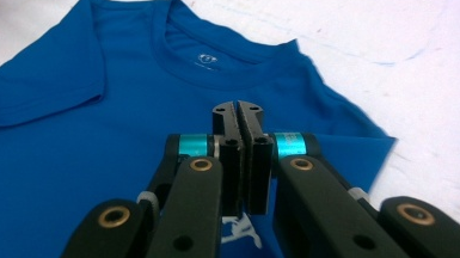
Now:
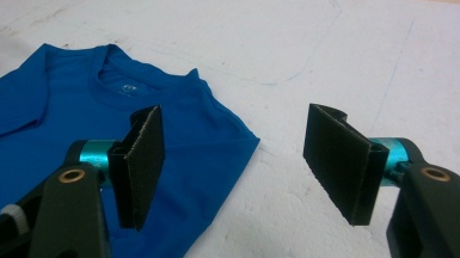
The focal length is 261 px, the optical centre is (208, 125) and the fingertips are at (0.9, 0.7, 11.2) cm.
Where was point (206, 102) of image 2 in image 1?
[314, 86]
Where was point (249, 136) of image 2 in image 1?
[379, 135]
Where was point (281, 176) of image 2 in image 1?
[420, 186]
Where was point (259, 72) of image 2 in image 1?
[369, 45]
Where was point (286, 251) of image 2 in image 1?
out of view
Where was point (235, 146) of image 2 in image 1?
[363, 147]
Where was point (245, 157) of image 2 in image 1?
[377, 160]
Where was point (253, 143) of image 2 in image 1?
[386, 145]
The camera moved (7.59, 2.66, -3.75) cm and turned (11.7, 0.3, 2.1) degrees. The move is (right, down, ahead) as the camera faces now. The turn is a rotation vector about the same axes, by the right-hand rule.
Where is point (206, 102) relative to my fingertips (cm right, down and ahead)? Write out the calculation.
Same point in image 1: (314, 86)
Lens distortion: small
Corrected for the turn = (314, 86) rotated by (-11.7, -0.3, -2.1) degrees = (311, 136)
Disparity in x = 311 - 206 = 105 px
Pixels from centre = 311 - 208 = 103 px
Depth = (focal length · move right - pixels from centre · move ahead) / disparity = (261 · 7.59 - 103 · (-3.75)) / 105 = (1980.99 - (-386.25)) / 105 = 2367.24 / 105 = 22.5 cm
Right of the camera = (x - centre x) · depth / focal length = (206 - 208) · 22.5 / 261 = -0.2 cm
Down from the camera = (y - centre y) · depth / focal length = (102 - 125) · 22.5 / 261 = -2.0 cm
From the fingertips = (right, down, depth) - fingertips = (-0.2, -2.0, 22.5) - (0.9, 0.7, 11.2) = (-1.1, -2.7, 11.3) cm
Is that point where the fingertips would close? no
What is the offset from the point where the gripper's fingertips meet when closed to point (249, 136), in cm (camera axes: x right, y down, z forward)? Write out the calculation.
Same point in image 1: (379, 135)
Lens distortion: small
Corrected for the turn = (379, 135) rotated by (-11.7, -0.3, -2.1) degrees = (383, 183)
Disparity in x = 383 - 249 = 134 px
Pixels from centre = 383 - 208 = 175 px
Depth = (focal length · move right - pixels from centre · move ahead) / disparity = (261 · 7.59 - 175 · (-3.75)) / 134 = (1980.99 - (-656.25)) / 134 = 2637.24 / 134 = 19.7 cm
Right of the camera = (x - centre x) · depth / focal length = (249 - 208) · 19.7 / 261 = 3.1 cm
Down from the camera = (y - centre y) · depth / focal length = (136 - 125) · 19.7 / 261 = 0.8 cm
From the fingertips = (right, down, depth) - fingertips = (3.1, 0.8, 19.7) - (0.9, 0.7, 11.2) = (2.2, 0.1, 8.5) cm
Is that point where the fingertips would close? no
